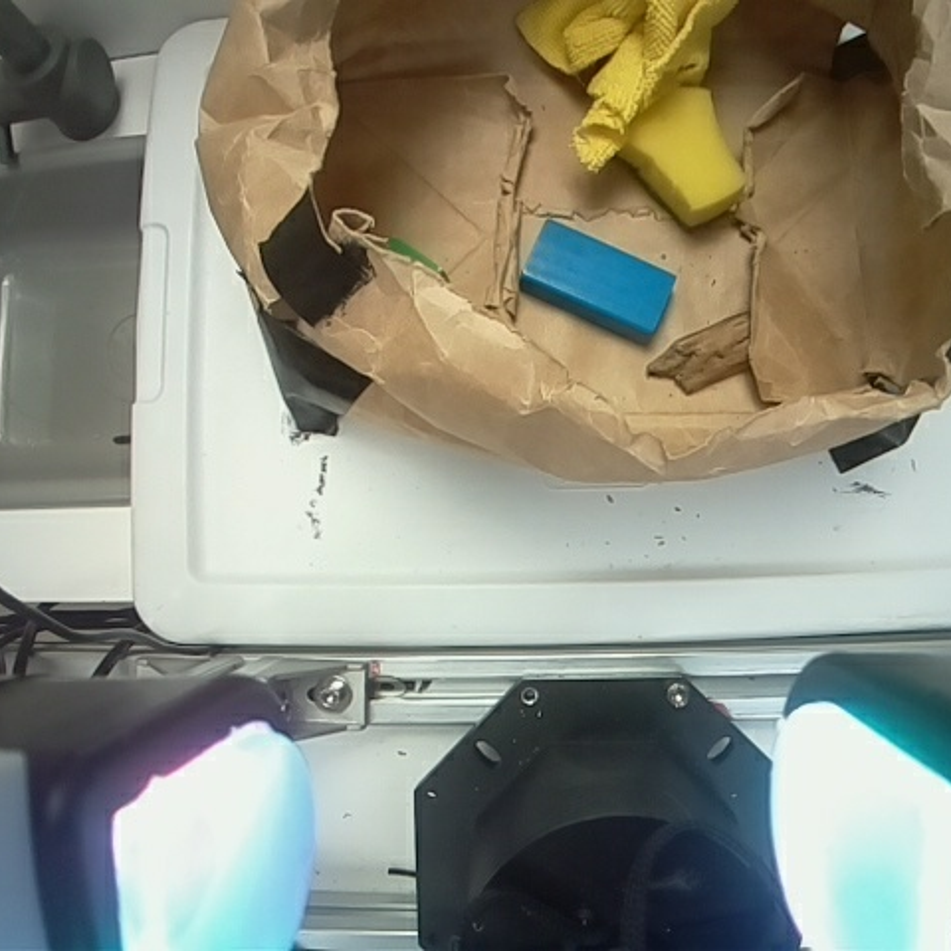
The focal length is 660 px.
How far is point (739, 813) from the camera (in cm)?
24.8
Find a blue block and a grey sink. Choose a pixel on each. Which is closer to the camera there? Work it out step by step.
Blue block: pixel (599, 278), depth ~ 27.0 cm
Grey sink: pixel (14, 337), depth ~ 38.8 cm
Comparison: 27.0 < 38.8
Closer to the camera: blue block
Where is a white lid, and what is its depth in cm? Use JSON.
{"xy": [589, 545], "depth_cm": 28.0}
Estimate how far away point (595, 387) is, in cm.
28.4
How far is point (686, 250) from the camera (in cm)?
28.5
